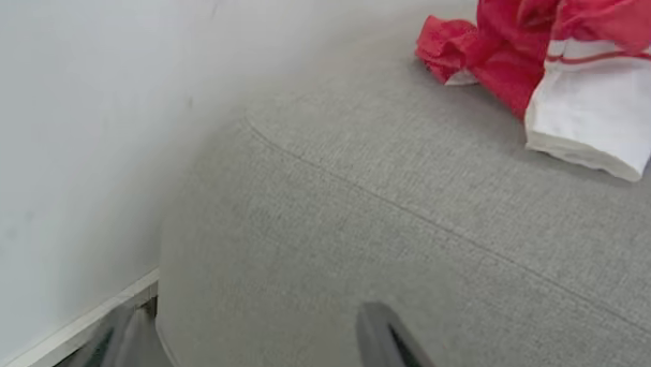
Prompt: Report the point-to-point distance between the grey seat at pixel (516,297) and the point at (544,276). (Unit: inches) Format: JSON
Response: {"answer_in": 0.7}

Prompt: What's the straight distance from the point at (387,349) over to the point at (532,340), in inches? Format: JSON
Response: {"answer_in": 8.0}

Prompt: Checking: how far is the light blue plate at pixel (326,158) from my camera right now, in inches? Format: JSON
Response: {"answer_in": null}

